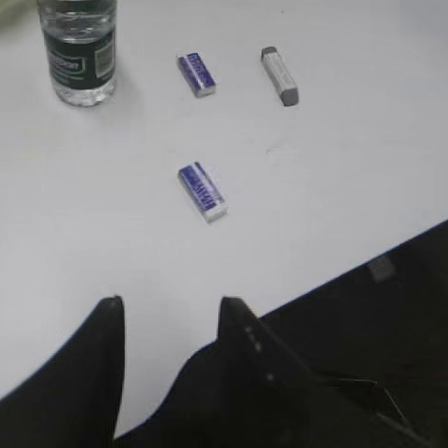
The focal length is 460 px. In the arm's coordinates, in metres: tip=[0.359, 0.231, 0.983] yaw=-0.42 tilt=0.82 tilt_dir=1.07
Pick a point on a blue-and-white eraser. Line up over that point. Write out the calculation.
Blue-and-white eraser: pixel (211, 203)
Spot straight below the gripper: (137, 389)
Offset right in the picture: about 0.054 m
Offset up in the picture: about 0.140 m
Picture right, in the arm's axes = (cos(yaw), sin(yaw)) = (cos(-0.42), sin(-0.42)) = (0.913, -0.408)
Picture up, in the arm's axes = (-sin(yaw), cos(yaw)) = (0.408, 0.913)
Move = offset right * picture right + offset up * picture up = 0.054 * (0.913, -0.408) + 0.140 * (0.408, 0.913) = (0.106, 0.106) m
Goal = tip + move = (0.359, 0.231) + (0.106, 0.106) = (0.465, 0.337) m
Distance to move = sqrt(0.106^2 + 0.106^2) = 0.150 m
Already lined up (within 0.02 m)? 0.150 >= 0.02, so no
